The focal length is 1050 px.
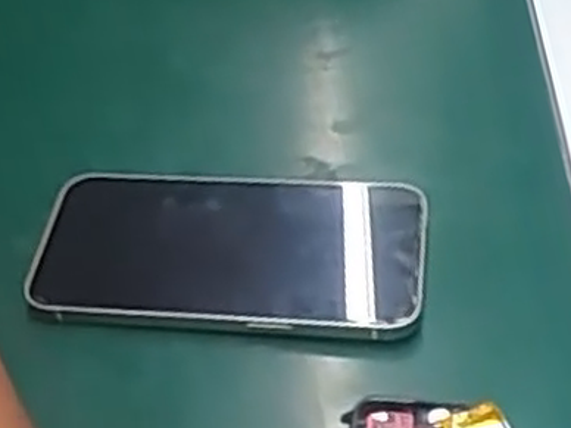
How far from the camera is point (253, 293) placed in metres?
0.37

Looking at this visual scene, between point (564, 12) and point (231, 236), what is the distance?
0.959 ft

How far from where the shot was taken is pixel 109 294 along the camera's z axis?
0.38 m

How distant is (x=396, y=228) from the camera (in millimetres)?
390

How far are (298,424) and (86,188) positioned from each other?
141 millimetres

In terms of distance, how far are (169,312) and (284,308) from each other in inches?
1.61

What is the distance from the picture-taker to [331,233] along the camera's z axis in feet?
1.28

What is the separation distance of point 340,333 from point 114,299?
8.2cm

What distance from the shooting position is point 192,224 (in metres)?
0.40

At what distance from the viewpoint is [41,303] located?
382mm

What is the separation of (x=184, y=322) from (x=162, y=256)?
31 mm

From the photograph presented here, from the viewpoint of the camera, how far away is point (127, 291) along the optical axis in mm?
375

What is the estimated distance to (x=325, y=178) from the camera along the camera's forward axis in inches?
16.54

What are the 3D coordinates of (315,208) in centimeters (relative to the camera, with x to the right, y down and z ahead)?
(1.1, -0.2, 40.1)

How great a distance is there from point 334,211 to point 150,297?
7.8 cm

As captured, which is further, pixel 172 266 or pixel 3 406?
pixel 172 266

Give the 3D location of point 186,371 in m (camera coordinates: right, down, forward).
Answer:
(-0.035, 0.055, 0.363)

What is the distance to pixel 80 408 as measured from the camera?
356 mm

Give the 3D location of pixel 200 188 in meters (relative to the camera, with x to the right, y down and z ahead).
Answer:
(-0.034, -0.010, 0.418)
